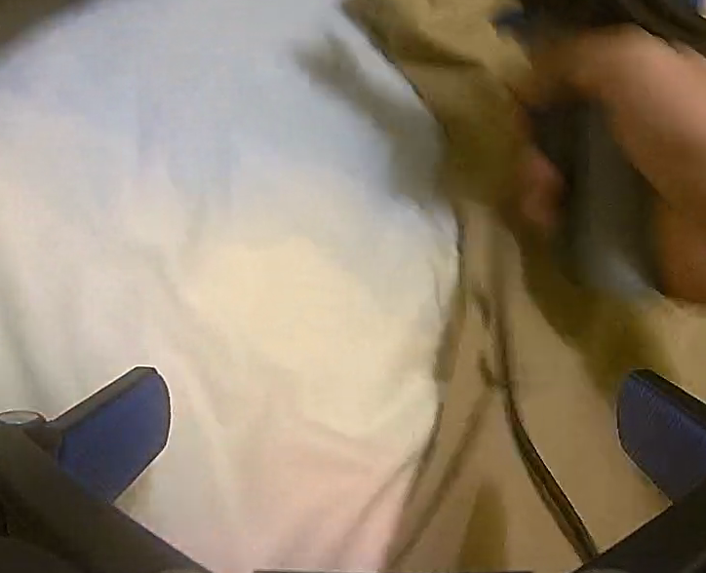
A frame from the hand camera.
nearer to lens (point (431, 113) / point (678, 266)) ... Point (678, 266).
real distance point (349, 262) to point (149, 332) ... 96 mm.
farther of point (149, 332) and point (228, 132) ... Point (228, 132).
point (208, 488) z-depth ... 225 mm.
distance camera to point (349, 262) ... 317 mm.
